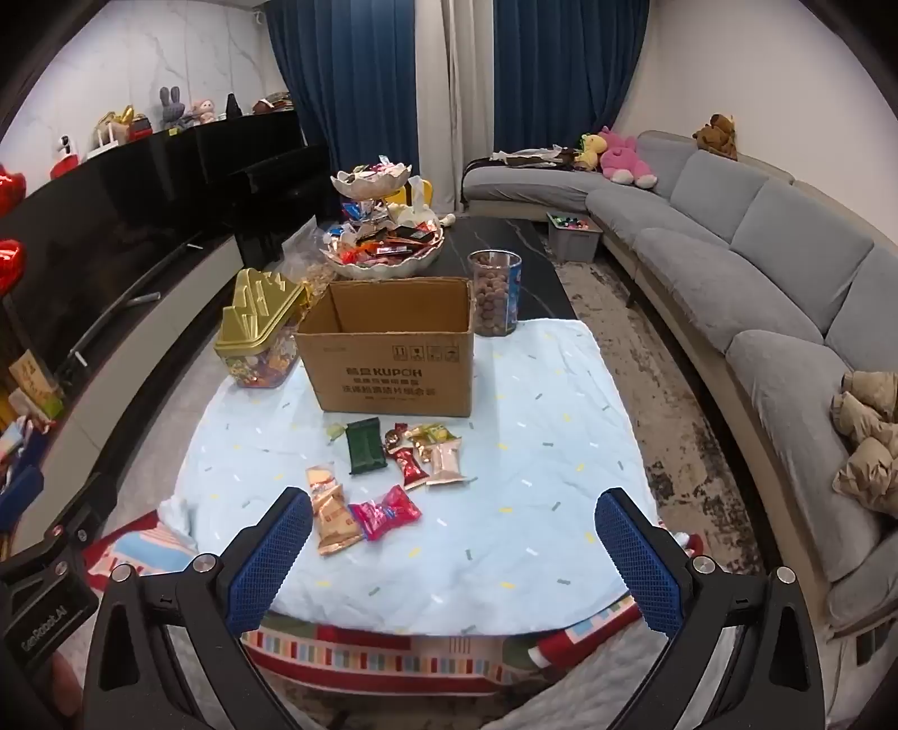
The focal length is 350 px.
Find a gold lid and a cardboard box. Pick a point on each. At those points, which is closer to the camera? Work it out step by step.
Gold lid: pixel (266, 300), depth ≈ 53.2 cm
Cardboard box: pixel (379, 346), depth ≈ 41.3 cm
Depths: 41.3 < 53.2
Answer: cardboard box
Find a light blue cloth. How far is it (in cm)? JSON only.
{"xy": [503, 553], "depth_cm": 35.3}
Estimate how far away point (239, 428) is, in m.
0.494
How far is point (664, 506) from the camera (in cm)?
76.7
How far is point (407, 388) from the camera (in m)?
0.462
